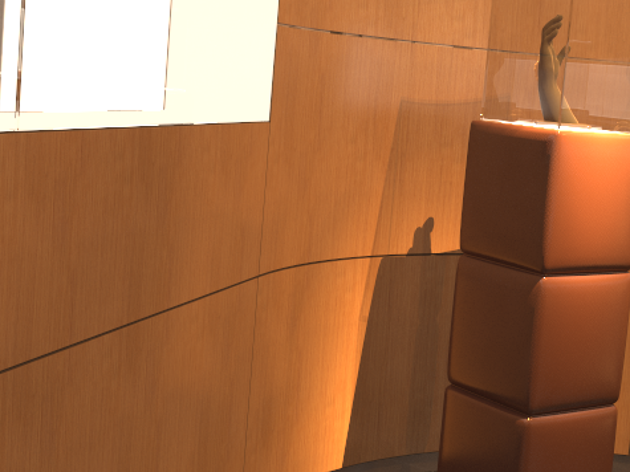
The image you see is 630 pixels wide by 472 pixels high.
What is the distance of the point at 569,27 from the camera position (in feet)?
12.6

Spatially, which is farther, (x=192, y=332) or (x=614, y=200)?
(x=614, y=200)

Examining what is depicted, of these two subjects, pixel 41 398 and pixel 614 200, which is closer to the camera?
pixel 41 398

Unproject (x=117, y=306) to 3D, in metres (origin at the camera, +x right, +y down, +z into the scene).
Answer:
(-0.50, 0.18, 3.02)

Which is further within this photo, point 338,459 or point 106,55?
point 338,459

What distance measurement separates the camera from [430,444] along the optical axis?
4.86 m

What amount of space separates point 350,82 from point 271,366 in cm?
107

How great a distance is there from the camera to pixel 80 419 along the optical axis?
2.92m

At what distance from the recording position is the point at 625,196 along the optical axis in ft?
13.3

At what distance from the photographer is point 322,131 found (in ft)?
13.8

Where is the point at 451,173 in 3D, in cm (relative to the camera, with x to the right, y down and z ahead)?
(55, -25, 469)

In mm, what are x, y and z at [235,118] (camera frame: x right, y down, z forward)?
(-241, -358, 3589)

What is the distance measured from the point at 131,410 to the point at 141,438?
0.38 feet

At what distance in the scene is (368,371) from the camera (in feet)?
15.1

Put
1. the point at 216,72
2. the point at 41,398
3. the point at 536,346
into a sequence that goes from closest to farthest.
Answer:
the point at 41,398, the point at 216,72, the point at 536,346

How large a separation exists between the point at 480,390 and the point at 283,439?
0.73m

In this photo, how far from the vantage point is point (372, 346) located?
4607mm

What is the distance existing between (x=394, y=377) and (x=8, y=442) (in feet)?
7.55

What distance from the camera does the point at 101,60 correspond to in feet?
9.18

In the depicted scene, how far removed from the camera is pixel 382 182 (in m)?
4.50

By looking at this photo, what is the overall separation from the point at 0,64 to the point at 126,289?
0.81 meters

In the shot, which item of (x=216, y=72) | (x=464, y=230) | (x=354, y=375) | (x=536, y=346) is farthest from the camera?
(x=354, y=375)

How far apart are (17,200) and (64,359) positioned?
456 millimetres
